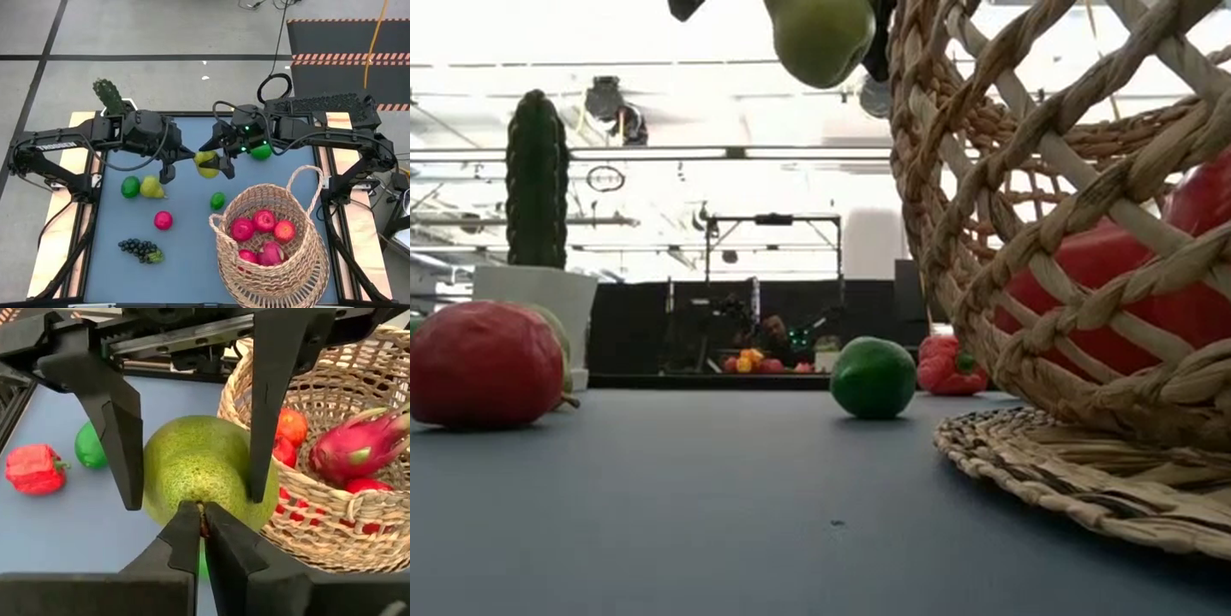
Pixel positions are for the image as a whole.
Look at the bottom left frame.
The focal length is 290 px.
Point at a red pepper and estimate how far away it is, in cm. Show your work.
Pixel: (34, 470)
Opposite edges: (34, 443), (34, 494)
Span in the image = 494 - 443 = 51 px
True span ~ 7.6 cm
Depth = focal length * true span / span in the image = 290 * 7.6 / 51 = 43.2 cm
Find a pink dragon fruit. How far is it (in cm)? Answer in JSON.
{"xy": [352, 446], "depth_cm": 39.7}
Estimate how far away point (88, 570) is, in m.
0.401
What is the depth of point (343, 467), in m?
0.408
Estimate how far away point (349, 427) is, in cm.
41.0
